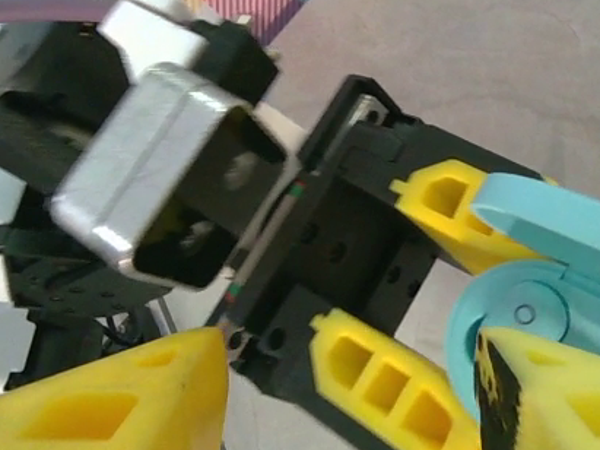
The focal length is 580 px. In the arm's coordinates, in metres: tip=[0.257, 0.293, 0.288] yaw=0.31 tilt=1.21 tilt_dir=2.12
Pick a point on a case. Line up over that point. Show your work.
Case: at (559, 322)
Where the gripper would land: (476, 423)
Gap right in the image ≈ 0.025 m
Gap up in the image ≈ 0.015 m
Image right, in the arm's axes = (cos(yaw), sin(yaw)) = (cos(0.31), sin(0.31)) = (0.952, 0.305)
Image up, in the arm's axes = (-sin(yaw), cos(yaw)) = (-0.305, 0.952)
Move = gap right * image right + gap up * image up = 0.025 * (0.952, 0.305) + 0.015 * (-0.305, 0.952) = (0.019, 0.022) m
Target = tip + move = (0.257, 0.293) + (0.019, 0.022) = (0.276, 0.315) m
Distance to move = sqrt(0.019^2 + 0.022^2) = 0.029 m
Lined up before moving (within 0.02 m)? 0.029 >= 0.02, so no
